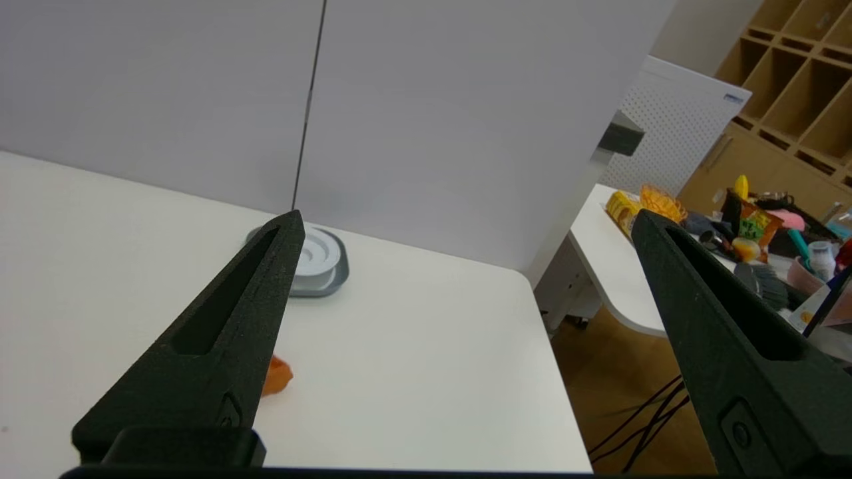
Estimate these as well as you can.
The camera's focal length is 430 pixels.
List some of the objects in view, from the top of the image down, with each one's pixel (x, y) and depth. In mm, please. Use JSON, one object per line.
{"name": "wooden cubby shelf", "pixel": [794, 57], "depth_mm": 2342}
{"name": "white pegboard", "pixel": [681, 112], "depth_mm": 1323}
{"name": "orange object", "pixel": [654, 199], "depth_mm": 1113}
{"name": "yellow box", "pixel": [623, 207], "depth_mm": 1026}
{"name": "orange snack bag", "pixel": [757, 225], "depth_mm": 1072}
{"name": "orange object", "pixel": [746, 250], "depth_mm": 1067}
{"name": "white round lid", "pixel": [320, 253], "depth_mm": 572}
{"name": "gray tray", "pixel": [341, 269], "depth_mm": 582}
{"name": "orange object", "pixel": [279, 373], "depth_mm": 412}

